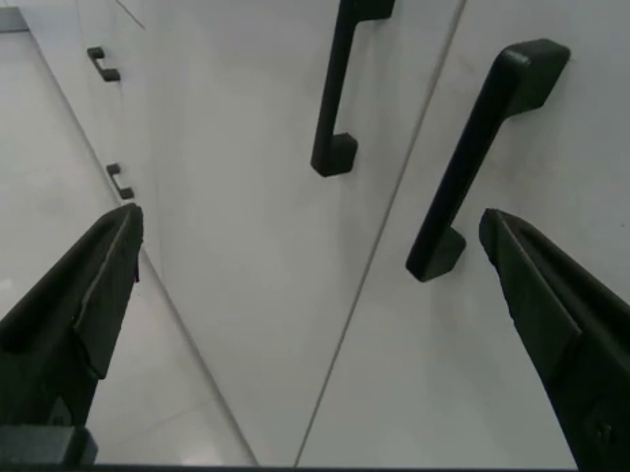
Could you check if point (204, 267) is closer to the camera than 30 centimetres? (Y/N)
N.
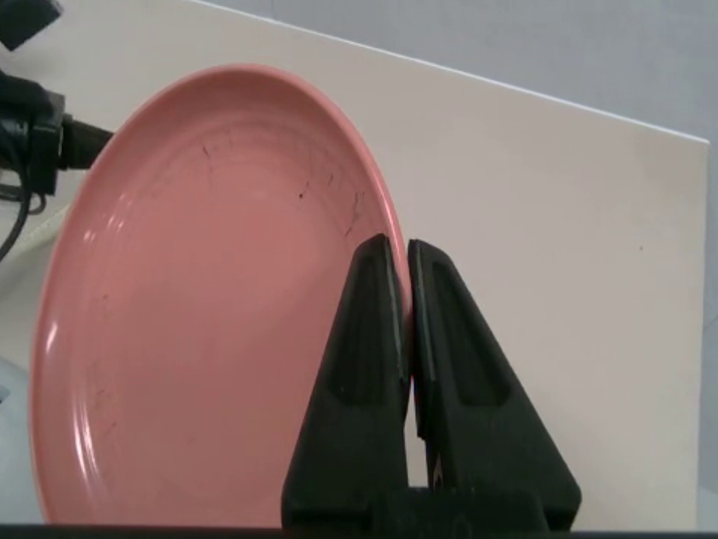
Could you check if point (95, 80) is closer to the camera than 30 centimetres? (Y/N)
N.
